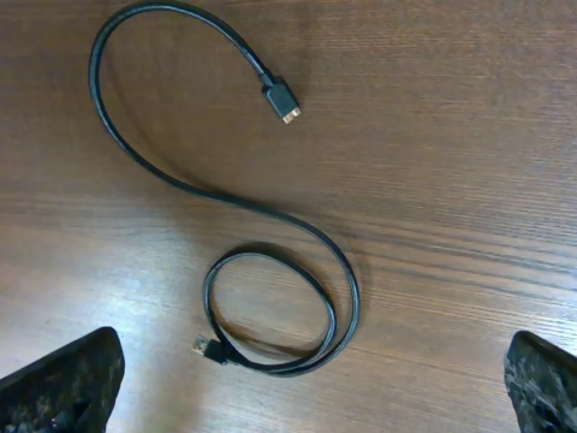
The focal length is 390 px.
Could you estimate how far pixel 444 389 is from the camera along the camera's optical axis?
270 mm

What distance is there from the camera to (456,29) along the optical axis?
0.653ft

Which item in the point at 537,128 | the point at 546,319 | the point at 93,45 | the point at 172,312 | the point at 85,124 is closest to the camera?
the point at 537,128

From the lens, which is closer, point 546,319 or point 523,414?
point 523,414

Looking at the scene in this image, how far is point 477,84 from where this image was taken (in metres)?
0.20

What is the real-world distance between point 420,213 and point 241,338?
183 mm

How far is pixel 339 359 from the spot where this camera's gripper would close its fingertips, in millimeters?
217

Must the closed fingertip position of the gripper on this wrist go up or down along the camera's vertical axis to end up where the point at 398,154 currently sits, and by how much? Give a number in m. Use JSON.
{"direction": "up", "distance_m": 0.072}

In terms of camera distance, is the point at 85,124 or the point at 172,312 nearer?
the point at 85,124

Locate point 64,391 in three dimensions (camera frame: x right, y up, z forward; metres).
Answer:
(-0.043, -0.033, 0.077)

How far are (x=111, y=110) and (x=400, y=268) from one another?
24.3 centimetres

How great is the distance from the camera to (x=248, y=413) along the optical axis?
0.35 metres

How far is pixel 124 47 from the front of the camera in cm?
28.1

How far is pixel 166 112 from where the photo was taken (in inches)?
11.21

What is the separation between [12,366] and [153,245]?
0.30 meters

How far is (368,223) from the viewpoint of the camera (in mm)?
252

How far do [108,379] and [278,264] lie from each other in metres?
0.20

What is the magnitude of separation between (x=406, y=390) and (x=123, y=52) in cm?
31.9

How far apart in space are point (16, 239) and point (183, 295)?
0.19 m

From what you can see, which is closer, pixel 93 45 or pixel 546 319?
pixel 546 319

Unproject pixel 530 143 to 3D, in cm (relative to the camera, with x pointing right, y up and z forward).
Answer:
(13.1, 3.9, 20.2)

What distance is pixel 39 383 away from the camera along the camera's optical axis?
70 mm

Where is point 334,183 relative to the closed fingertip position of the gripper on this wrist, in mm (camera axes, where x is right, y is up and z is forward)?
(24, 56, 158)

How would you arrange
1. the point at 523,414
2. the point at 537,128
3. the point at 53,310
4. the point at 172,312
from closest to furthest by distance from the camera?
the point at 523,414 < the point at 537,128 < the point at 172,312 < the point at 53,310

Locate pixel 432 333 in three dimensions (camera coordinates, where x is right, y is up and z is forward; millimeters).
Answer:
(98, -80, 260)

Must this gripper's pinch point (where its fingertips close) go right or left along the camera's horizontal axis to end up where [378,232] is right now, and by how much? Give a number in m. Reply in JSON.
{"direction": "right", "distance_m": 0.053}

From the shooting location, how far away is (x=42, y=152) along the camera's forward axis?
346mm
